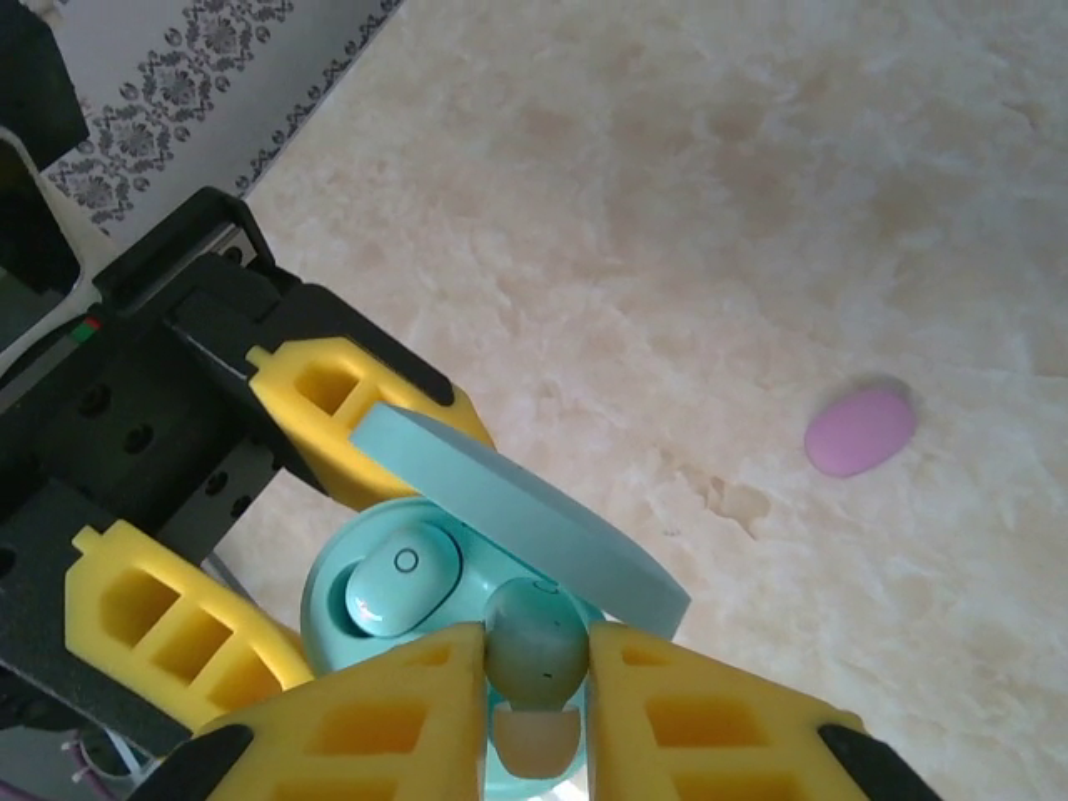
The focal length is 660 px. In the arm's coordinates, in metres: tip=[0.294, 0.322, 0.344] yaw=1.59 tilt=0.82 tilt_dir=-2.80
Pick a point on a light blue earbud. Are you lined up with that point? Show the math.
Light blue earbud: at (536, 633)
Where the gripper would land if it went straight down: (538, 655)
Offset right in the image ≈ 0.001 m
Offset up in the image ≈ 0.003 m
Image right, in the arm's axes = (cos(yaw), sin(yaw)) = (cos(1.59), sin(1.59)) = (-0.019, 1.000)
Image up, in the arm's axes = (-sin(yaw), cos(yaw)) = (-1.000, -0.019)
Move = offset right × image right + offset up × image up = 0.001 × (-0.019, 1.000) + 0.003 × (-1.000, -0.019) = (-0.003, 0.001) m
Goal = tip + move = (0.294, 0.322) + (-0.003, 0.001) = (0.291, 0.323) m
Distance to move = √((-0.003)² + 0.001²) = 0.003 m
Lined up (within 0.02 m)? 0.003 < 0.02, so yes
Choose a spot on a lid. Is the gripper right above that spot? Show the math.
Lid: at (521, 513)
Where the gripper would land if it went straight down: (538, 655)
Offset right in the image ≈ -0.002 m
Offset up in the image ≈ 0.020 m
Image right, in the arm's axes = (cos(yaw), sin(yaw)) = (cos(1.59), sin(1.59)) = (-0.019, 1.000)
Image up, in the arm's axes = (-sin(yaw), cos(yaw)) = (-1.000, -0.019)
Move = offset right × image right + offset up × image up = -0.002 × (-0.019, 1.000) + 0.020 × (-1.000, -0.019) = (-0.020, -0.002) m
Goal = tip + move = (0.294, 0.322) + (-0.020, -0.002) = (0.274, 0.320) m
Distance to move = √((-0.020)² + (-0.002)²) = 0.02010 m
Lined up (within 0.02 m)? 0.02010 ≥ 0.02, so no
